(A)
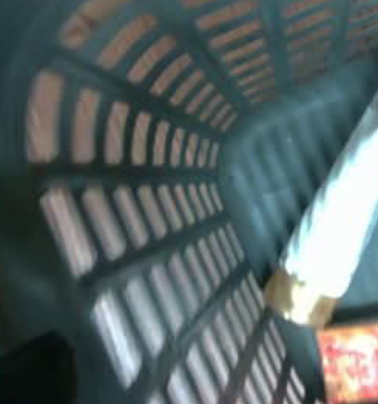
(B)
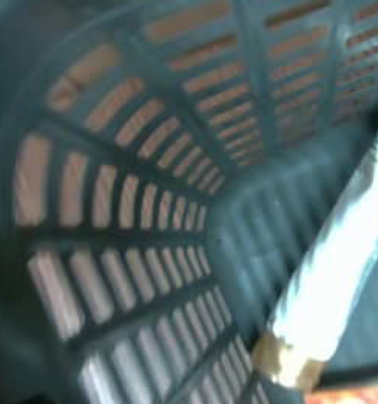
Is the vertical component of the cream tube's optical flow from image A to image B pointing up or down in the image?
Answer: Down.
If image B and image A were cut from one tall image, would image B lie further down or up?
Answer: Up.
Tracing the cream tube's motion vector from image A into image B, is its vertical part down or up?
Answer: Down.
